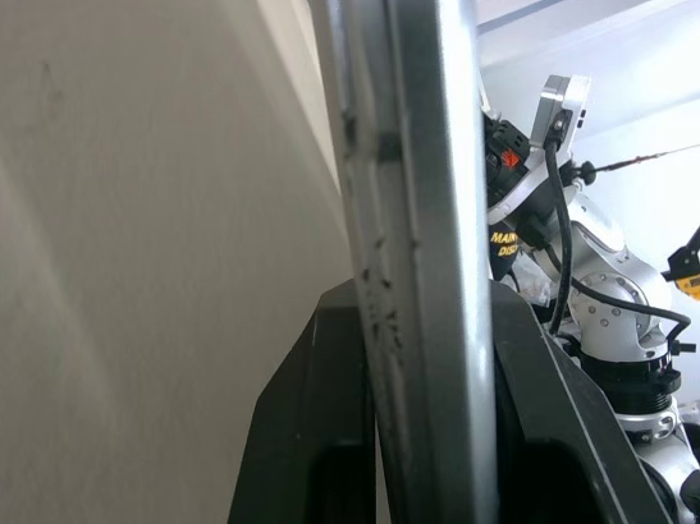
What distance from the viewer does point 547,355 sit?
0.067m

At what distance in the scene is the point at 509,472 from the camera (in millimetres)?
60

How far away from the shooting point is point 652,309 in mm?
346

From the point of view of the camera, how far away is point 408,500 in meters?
0.061

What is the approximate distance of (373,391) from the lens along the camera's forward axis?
0.062 m

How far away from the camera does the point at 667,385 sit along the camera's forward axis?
361 millimetres

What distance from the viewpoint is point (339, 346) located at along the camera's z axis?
0.223ft

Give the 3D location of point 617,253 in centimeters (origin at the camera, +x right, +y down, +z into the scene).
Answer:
(19.6, -0.6, 35.9)

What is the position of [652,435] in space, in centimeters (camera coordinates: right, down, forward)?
(22.8, 13.1, 37.0)

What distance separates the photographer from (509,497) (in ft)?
0.202

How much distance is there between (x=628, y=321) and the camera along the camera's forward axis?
35.2 cm

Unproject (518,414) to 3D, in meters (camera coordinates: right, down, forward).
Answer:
(0.020, 0.018, 0.060)
